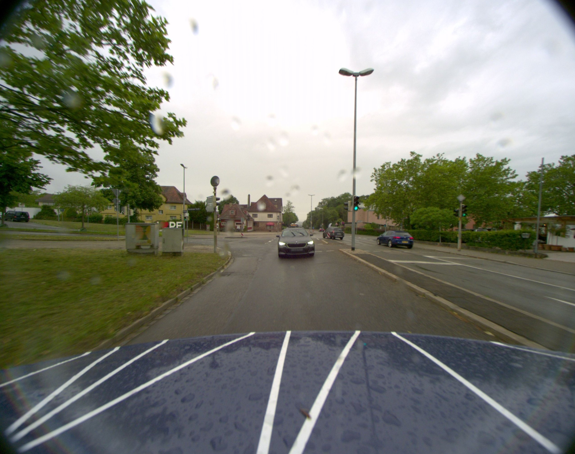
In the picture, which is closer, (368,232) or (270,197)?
(368,232)

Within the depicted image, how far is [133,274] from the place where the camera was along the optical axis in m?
6.29

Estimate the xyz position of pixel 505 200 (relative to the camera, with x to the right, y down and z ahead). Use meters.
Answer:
(25.70, -3.10, 24.01)

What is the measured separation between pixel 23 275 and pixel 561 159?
6110cm

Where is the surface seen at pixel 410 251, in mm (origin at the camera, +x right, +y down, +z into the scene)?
(9146, 1860, 15168)

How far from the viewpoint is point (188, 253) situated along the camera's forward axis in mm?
11877

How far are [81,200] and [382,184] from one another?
37.0 meters

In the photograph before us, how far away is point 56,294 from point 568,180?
56.2 meters

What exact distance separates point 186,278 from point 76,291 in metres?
2.28

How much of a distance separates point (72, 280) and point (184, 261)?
12.2 feet

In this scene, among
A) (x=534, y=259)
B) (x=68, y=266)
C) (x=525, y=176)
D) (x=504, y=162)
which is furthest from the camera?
(x=525, y=176)

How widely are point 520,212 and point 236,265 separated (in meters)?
37.6

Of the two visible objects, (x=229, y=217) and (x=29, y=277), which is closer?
(x=29, y=277)

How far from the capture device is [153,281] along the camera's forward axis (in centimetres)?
575

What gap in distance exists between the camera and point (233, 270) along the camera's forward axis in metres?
8.02

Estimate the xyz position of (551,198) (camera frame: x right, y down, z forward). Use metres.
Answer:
(42.39, -4.58, 32.62)

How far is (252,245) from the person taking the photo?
17.8 m

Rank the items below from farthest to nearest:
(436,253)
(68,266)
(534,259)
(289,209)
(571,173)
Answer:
(289,209)
(571,173)
(436,253)
(534,259)
(68,266)

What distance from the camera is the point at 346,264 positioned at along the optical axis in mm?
8865

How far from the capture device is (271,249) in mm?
15526

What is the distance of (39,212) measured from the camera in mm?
46017

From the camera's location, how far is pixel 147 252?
28.9 ft

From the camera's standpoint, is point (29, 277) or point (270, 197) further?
point (270, 197)
